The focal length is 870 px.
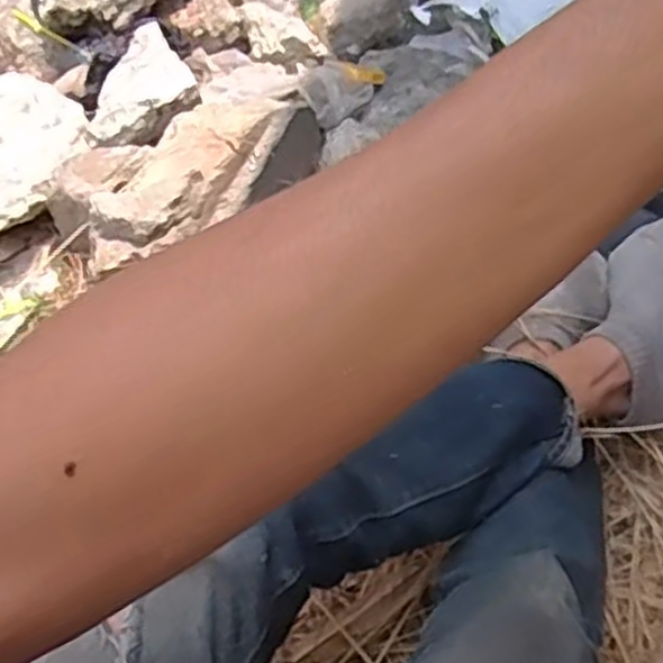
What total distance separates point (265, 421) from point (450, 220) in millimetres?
68

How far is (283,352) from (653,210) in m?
0.865

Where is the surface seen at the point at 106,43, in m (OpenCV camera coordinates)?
(-0.358, -0.457, 1.375)

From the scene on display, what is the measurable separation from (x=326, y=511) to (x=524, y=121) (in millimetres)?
424

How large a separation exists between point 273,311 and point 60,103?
1168mm

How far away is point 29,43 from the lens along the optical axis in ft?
4.559

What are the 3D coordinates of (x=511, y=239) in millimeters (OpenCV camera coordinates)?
(45, -23, 216)

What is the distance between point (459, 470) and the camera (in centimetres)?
68.6

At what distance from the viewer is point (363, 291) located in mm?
215

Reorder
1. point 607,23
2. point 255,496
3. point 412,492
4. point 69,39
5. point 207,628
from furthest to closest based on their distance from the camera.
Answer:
1. point 69,39
2. point 412,492
3. point 207,628
4. point 255,496
5. point 607,23

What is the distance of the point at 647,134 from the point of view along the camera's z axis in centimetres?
21.1

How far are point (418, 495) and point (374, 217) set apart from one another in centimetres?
47.4

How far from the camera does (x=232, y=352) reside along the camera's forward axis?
214mm

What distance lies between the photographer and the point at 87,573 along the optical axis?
0.233 m

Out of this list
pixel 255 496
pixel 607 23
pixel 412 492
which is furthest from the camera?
pixel 412 492

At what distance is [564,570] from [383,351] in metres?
0.464

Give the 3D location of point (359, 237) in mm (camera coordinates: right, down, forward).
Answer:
(7, -23, 213)

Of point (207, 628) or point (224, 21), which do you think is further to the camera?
point (224, 21)

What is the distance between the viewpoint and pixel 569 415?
2.507 feet

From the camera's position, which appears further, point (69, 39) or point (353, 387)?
point (69, 39)

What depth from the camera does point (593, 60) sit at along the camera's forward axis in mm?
204

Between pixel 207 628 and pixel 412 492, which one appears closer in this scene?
pixel 207 628

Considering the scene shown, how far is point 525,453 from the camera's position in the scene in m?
0.744
